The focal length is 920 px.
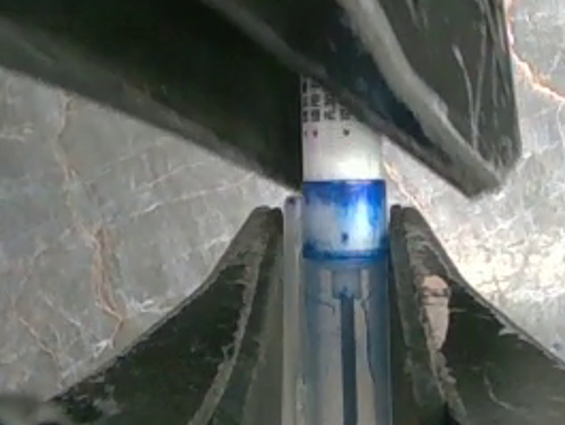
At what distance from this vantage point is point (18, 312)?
0.31 metres

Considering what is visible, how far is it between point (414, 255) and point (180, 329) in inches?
1.39

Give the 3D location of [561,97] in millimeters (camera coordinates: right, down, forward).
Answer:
(100, -41, 322)

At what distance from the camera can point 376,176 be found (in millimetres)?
126

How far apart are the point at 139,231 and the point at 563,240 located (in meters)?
0.15

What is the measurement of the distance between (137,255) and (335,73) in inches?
8.84

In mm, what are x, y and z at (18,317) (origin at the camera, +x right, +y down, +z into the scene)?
(-85, 33, 310)

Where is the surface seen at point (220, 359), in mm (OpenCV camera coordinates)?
(-6, 14, 89)

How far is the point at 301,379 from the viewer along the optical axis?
12.9 centimetres

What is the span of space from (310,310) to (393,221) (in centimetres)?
1.8

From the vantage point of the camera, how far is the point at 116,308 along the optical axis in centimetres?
31.3

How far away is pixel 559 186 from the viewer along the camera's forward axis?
325 mm

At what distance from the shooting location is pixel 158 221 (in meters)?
0.31

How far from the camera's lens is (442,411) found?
0.244 feet

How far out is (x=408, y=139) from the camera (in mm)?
108

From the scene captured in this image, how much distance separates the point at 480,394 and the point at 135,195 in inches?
9.44

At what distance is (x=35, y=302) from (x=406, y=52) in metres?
0.24

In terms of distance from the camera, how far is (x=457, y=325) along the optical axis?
0.316 ft
